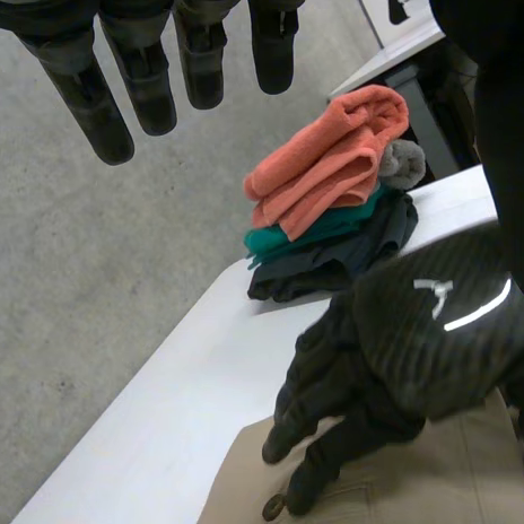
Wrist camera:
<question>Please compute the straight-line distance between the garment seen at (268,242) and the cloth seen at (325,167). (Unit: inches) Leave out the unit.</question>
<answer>6.1</answer>
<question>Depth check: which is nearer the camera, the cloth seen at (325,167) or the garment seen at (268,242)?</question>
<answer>cloth</answer>
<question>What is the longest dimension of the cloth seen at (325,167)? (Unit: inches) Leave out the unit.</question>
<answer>10.3</answer>
